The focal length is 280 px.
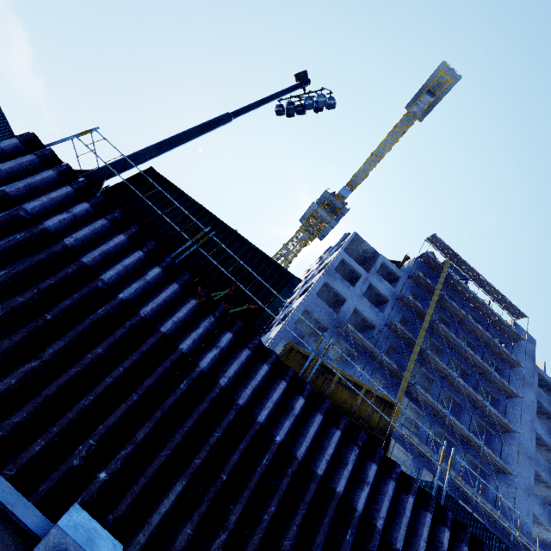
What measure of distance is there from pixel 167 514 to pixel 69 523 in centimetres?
260

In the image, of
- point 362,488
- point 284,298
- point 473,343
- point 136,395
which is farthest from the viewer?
point 473,343

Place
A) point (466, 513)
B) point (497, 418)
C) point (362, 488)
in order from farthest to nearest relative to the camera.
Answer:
point (497, 418)
point (466, 513)
point (362, 488)

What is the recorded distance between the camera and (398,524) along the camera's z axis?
17.6 feet

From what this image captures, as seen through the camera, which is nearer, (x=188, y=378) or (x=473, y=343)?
(x=188, y=378)

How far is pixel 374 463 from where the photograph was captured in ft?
18.6

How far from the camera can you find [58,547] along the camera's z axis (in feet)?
6.70

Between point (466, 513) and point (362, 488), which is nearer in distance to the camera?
point (362, 488)

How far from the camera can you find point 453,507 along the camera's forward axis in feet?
56.6

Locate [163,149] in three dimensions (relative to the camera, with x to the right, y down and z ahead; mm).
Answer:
(-3278, -3680, 8039)

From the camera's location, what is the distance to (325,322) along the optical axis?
84.1 ft

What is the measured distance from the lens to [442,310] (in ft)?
106

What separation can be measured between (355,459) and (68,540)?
500cm

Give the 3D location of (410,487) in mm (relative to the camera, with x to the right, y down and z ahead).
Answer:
(2806, 4420, 5738)

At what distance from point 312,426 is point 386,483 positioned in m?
1.95

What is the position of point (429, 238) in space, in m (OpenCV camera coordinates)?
(20.31, -4.84, 36.41)

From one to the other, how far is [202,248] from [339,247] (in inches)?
1134

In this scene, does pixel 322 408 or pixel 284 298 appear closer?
pixel 322 408

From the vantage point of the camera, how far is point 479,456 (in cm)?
2544

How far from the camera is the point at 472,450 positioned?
2567cm

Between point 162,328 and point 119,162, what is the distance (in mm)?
4859

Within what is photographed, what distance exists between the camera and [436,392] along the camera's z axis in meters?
27.0

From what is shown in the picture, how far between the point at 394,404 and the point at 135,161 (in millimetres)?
9687
